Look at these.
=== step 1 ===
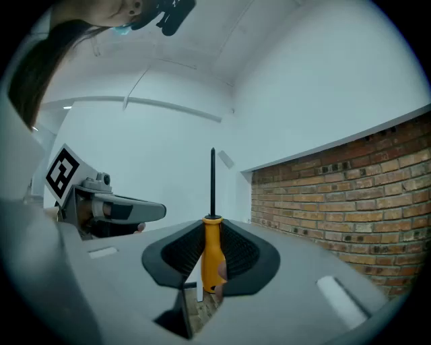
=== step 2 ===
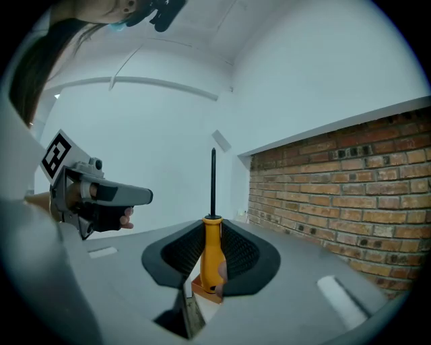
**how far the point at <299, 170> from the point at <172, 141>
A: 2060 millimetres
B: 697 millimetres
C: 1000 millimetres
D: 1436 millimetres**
C

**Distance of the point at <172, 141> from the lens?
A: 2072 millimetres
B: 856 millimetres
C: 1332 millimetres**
B

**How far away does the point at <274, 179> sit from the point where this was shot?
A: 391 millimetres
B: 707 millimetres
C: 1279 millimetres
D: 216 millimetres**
B

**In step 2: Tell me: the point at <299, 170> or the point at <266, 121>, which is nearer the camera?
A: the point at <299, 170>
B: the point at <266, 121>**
A

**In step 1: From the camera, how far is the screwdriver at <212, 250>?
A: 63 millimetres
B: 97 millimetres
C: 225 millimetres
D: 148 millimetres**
B

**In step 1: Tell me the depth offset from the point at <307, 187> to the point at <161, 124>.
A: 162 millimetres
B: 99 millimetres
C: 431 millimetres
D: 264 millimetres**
C

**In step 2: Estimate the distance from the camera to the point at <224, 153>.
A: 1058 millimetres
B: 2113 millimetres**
A

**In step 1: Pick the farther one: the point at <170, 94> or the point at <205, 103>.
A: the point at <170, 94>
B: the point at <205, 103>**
B

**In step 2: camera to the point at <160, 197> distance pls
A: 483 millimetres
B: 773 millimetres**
B

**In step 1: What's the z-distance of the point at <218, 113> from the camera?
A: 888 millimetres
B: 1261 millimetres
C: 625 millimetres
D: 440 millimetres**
B

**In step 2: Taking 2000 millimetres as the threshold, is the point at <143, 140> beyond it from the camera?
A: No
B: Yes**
A

